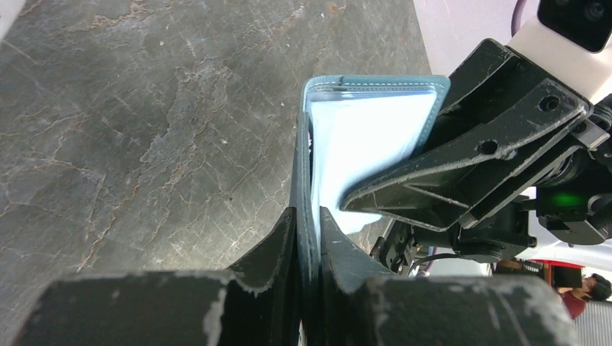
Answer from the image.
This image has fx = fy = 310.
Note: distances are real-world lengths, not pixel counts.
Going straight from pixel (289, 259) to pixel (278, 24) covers 249 mm.
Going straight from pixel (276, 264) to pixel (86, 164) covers 142 mm.
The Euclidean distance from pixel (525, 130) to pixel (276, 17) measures 220 mm.
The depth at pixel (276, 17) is 278 mm.
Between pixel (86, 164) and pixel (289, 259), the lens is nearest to pixel (289, 259).
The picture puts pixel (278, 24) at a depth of 278 mm.
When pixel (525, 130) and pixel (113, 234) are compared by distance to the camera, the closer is pixel (525, 130).
